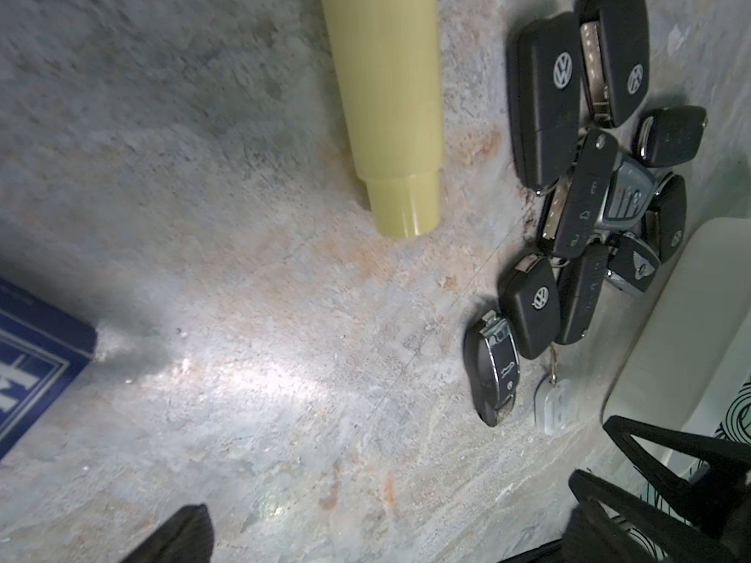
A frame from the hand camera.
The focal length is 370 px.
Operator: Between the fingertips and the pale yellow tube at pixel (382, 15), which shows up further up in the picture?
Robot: The pale yellow tube at pixel (382, 15).
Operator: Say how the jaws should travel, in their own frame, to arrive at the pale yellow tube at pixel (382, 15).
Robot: Left by 0.1cm, then up by 10.9cm, then forward by 5.3cm.
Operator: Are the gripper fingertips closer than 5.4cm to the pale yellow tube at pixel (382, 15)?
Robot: No.
